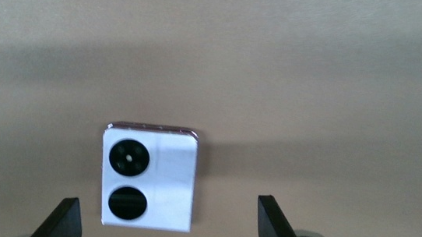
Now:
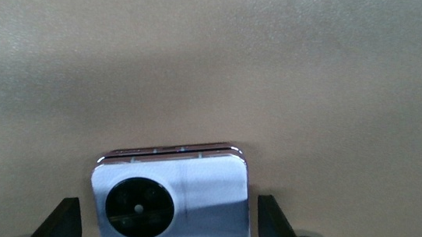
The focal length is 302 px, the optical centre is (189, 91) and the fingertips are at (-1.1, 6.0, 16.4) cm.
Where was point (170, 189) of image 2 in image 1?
[149, 149]
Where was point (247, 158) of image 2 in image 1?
[200, 140]
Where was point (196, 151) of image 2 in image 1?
[168, 130]
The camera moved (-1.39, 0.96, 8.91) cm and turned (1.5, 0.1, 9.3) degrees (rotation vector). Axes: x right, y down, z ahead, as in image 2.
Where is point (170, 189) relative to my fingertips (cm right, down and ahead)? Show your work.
Same point in image 1: (149, 149)
Lens distortion: small
Corrected for the turn = (149, 149) rotated by (-1.5, -0.1, -9.3) degrees = (159, 163)
Parallax in y = 163 - 189 = -26 px
Pixels from centre = 163 - 91 = 72 px
Depth = (focal length * move down - pixels from centre * move ahead) / parallax = (302 * 0.96 - 72 * 8.91) / (-26) = (289.92 - 641.52) / (-26) = -351.6 / (-26) = 13.5 cm
Right of the camera = (x - centre x) * depth / focal length = (170 - 189) * 13.5 / 302 = -0.8 cm
Down from the camera = (y - centre y) * depth / focal length = (189 - 91) * 13.5 / 302 = 4.4 cm
From the fingertips = (right, down, depth) - fingertips = (-0.8, 4.4, 13.5) - (-1.1, 6.0, 16.4) = (0.3, -1.6, -2.9) cm
Would closing now pinch that exact spot? no
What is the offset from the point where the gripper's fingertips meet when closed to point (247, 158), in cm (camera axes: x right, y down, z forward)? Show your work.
Same point in image 1: (200, 140)
Lens distortion: small
Corrected for the turn = (200, 140) rotated by (-1.5, -0.1, -9.3) degrees = (208, 146)
Parallax in x = 208 - 247 = -39 px
Pixels from centre = 208 - 189 = 19 px
Depth = (focal length * move right - pixels from centre * move ahead) / parallax = (302 * (-1.39) - 19 * 8.91) / (-39) = (-419.78 - 169.29) / (-39) = -589.07 / (-39) = 15.1 cm
Right of the camera = (x - centre x) * depth / focal length = (247 - 189) * 15.1 / 302 = 2.9 cm
Down from the camera = (y - centre y) * depth / focal length = (158 - 91) * 15.1 / 302 = 3.3 cm
From the fingertips = (right, down, depth) - fingertips = (2.9, 3.3, 15.1) - (-1.1, 6.0, 16.4) = (4.0, -2.7, -1.3) cm
Would closing now pinch that exact spot? no
